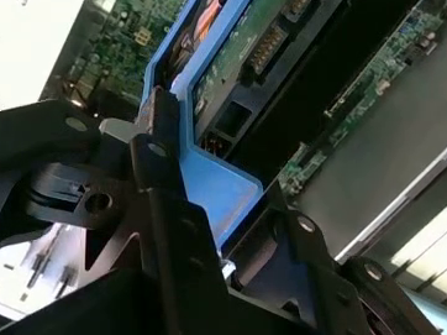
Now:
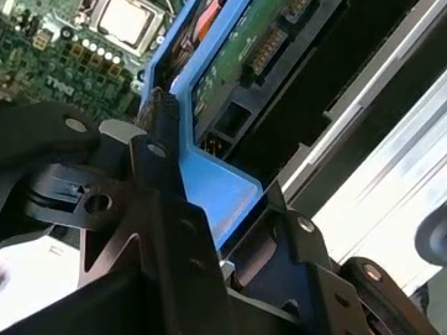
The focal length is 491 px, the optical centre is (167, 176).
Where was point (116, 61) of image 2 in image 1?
hidden
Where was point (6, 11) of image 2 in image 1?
[107, 7]
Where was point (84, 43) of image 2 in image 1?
hidden
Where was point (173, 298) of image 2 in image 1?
on the gripper
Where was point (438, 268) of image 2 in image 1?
out of view
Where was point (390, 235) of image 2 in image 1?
out of view
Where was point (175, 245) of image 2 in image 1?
on the gripper
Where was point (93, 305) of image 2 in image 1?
on the gripper
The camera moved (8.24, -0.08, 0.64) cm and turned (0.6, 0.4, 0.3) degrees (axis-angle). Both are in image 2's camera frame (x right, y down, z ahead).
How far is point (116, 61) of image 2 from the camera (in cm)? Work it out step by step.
In image 1: hidden, so can't triangulate
Depth by eye ≈ 42.0 cm
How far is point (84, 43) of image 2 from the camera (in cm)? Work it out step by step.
In image 1: hidden, so can't triangulate
Depth by eye ≈ 41.3 cm
